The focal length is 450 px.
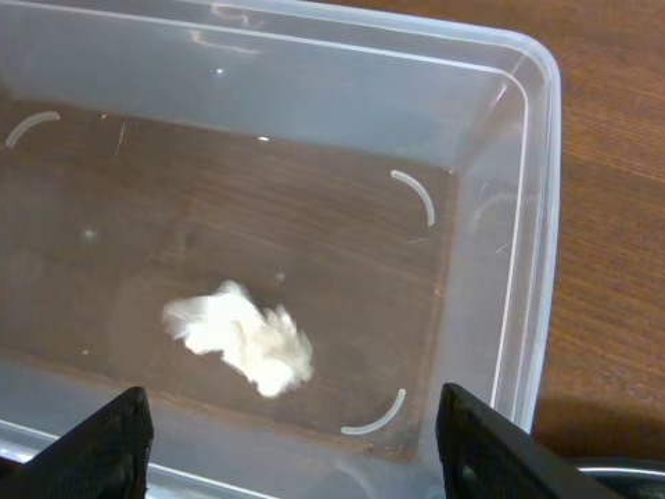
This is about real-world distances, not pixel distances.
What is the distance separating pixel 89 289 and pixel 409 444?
0.20 metres

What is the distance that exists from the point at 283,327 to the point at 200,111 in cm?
13.5

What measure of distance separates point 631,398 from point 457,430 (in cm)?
20.0

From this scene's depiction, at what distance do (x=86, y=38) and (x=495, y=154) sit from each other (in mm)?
205

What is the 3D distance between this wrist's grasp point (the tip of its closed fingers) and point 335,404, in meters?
0.15

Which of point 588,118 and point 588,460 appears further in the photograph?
point 588,118

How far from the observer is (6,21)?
21.1 centimetres

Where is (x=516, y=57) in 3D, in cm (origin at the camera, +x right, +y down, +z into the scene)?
(6.8, -7.2, 17.3)

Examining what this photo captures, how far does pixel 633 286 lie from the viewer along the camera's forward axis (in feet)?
0.82

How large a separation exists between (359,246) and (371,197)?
1.17 inches

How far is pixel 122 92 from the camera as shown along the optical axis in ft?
0.84

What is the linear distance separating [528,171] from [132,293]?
8.26 inches

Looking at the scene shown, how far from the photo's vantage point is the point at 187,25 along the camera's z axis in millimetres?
198

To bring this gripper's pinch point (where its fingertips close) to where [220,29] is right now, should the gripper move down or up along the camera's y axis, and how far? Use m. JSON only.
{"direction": "up", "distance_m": 0.132}

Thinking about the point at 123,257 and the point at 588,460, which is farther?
the point at 123,257

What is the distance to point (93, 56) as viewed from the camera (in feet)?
0.74

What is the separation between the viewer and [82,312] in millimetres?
248

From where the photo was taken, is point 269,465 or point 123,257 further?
point 123,257

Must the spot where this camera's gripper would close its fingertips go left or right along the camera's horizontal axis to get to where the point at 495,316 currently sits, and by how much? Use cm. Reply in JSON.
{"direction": "right", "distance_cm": 6.5}

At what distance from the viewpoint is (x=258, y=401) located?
23.5 cm

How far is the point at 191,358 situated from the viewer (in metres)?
0.24

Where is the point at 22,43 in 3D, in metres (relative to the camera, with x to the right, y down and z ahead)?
(-0.165, -0.110, 0.226)

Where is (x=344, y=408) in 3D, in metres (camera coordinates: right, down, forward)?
(0.006, 0.082, 0.233)

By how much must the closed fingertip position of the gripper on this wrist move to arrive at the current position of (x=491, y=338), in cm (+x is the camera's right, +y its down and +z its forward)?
(6.3, -0.3, 6.6)

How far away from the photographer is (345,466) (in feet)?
0.73
